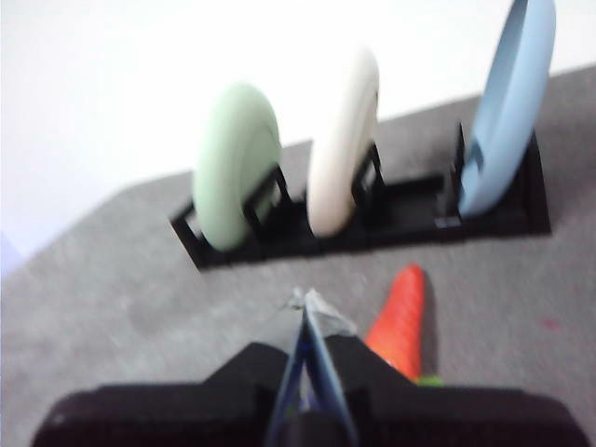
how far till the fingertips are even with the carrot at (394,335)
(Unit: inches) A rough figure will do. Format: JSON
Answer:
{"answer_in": 5}
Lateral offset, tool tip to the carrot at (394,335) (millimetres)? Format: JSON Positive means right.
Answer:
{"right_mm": 61}
